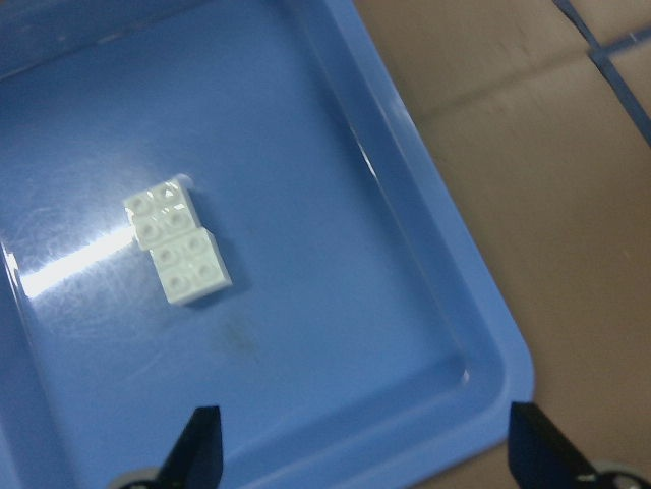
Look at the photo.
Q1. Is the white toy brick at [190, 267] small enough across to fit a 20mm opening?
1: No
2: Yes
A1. 1

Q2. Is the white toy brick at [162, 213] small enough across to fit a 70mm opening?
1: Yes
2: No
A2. 1

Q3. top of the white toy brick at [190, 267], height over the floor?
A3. 20mm

